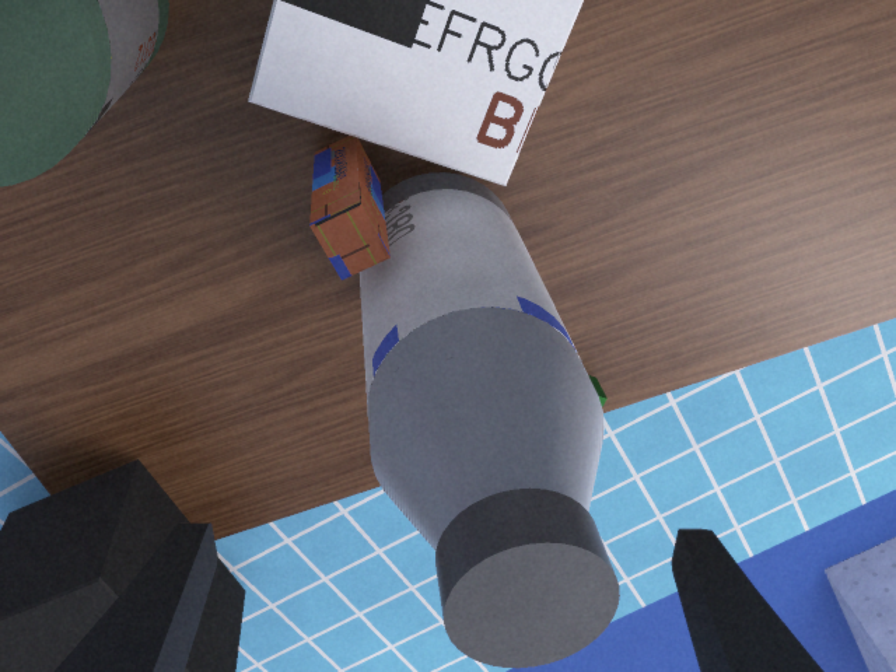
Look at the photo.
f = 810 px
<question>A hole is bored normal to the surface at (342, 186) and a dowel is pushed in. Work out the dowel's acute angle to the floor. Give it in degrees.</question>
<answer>0</answer>
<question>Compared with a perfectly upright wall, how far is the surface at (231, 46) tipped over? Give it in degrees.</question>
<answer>90</answer>
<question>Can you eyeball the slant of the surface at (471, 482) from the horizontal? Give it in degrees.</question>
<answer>67</answer>
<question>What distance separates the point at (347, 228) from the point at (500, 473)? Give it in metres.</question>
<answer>0.08</answer>
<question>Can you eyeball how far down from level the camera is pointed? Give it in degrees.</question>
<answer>59</answer>
